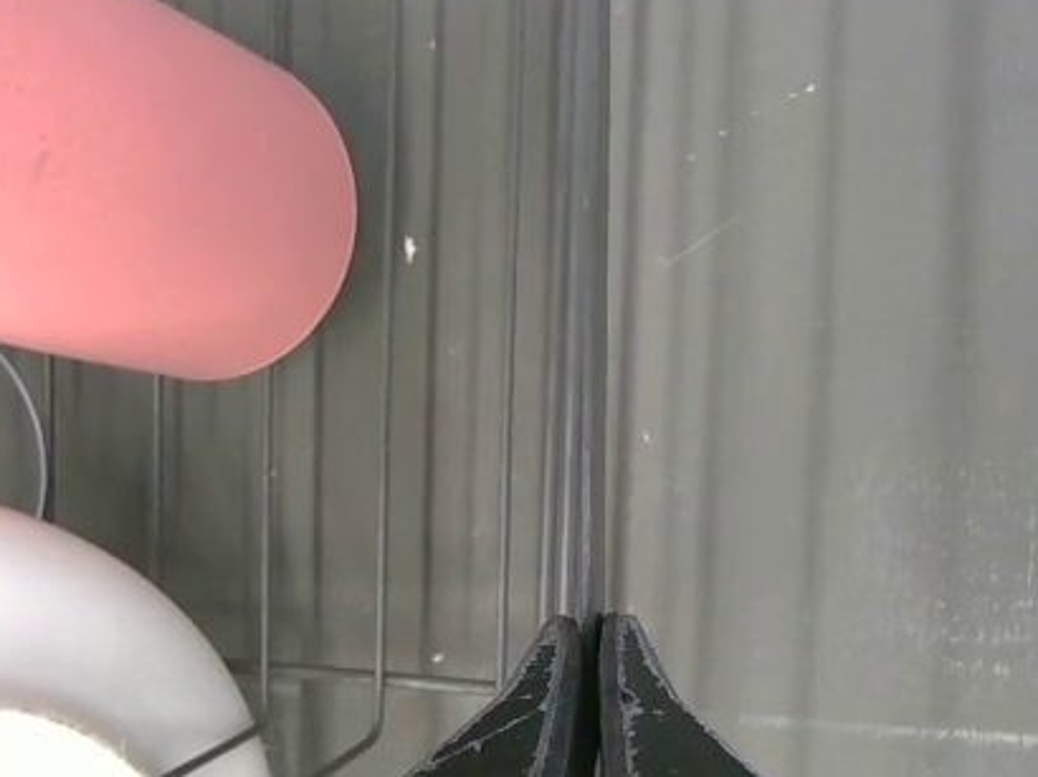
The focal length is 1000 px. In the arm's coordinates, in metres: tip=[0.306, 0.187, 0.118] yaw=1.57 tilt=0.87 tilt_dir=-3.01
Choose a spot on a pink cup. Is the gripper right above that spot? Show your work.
Pink cup: at (56, 168)
Where the gripper would land: (664, 579)
Error right in the picture ≈ -0.083 m
Error up in the picture ≈ 0.072 m
Picture right, in the arm's axes = (cos(yaw), sin(yaw)) = (cos(1.57), sin(1.57)) = (0.001, 1.000)
Picture up, in the arm's axes = (-sin(yaw), cos(yaw)) = (-1.000, 0.001)
Move = error right * picture right + error up * picture up = -0.083 * (0.001, 1.000) + 0.072 * (-1.000, 0.001) = (-0.072, -0.083) m
Target = tip + move = (0.306, 0.187) + (-0.072, -0.083) = (0.234, 0.104) m
Length of the move = sqrt((-0.072)^2 + (-0.083)^2) = 0.110 m
Lined up (within 0.02 m)? 0.110 >= 0.02, so no
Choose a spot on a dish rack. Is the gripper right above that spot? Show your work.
Dish rack: at (368, 509)
Where the gripper would land: (664, 579)
Error right in the picture ≈ -0.078 m
Error up in the picture ≈ 0.018 m
Picture right, in the arm's axes = (cos(yaw), sin(yaw)) = (cos(1.57), sin(1.57)) = (0.001, 1.000)
Picture up, in the arm's axes = (-sin(yaw), cos(yaw)) = (-1.000, 0.001)
Move = error right * picture right + error up * picture up = -0.078 * (0.001, 1.000) + 0.018 * (-1.000, 0.001) = (-0.018, -0.078) m
Target = tip + move = (0.306, 0.187) + (-0.018, -0.078) = (0.288, 0.109) m
Length of the move = sqrt((-0.018)^2 + (-0.078)^2) = 0.080 m
Lined up (within 0.02 m)? 0.080 >= 0.02, so no
